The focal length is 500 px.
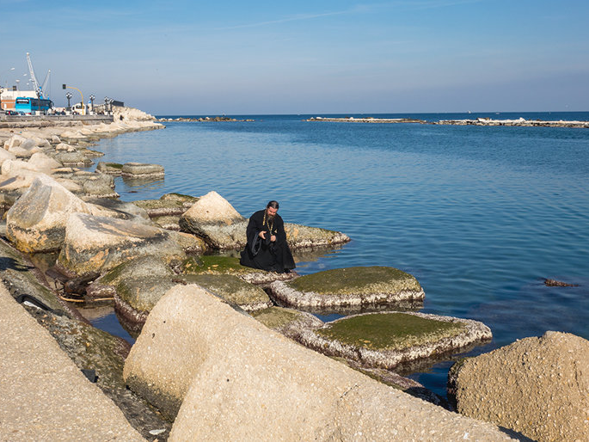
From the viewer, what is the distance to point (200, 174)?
41535 mm

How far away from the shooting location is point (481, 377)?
22.3 ft

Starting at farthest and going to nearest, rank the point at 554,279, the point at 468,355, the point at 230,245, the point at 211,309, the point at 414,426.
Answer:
the point at 230,245 → the point at 554,279 → the point at 468,355 → the point at 211,309 → the point at 414,426

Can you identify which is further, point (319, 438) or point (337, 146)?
point (337, 146)

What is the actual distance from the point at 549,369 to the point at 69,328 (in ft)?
25.4

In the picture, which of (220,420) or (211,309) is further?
(211,309)

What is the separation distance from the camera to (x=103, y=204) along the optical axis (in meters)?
20.4

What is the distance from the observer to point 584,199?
96.1 feet

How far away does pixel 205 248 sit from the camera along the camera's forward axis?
1831 centimetres

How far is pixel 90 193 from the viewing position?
27190 mm

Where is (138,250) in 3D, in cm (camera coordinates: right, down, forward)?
(-467, 89, 1493)

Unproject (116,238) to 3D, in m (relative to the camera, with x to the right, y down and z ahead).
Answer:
(-5.25, 0.52, 14.74)

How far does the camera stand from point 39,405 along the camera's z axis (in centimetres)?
618

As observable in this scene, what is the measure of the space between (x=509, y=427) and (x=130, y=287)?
9.24 m

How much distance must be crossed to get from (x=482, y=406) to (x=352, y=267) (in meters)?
9.80

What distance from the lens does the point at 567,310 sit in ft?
43.1

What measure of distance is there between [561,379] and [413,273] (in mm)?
10314

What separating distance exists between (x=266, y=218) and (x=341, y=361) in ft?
21.4

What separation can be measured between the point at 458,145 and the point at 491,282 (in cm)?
6562

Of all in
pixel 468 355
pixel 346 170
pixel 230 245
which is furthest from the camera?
pixel 346 170

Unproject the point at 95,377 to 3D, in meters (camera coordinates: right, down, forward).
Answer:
(-2.99, 2.35, 7.52)

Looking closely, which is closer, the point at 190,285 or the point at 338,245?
the point at 190,285

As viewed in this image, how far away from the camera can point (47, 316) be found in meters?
9.17
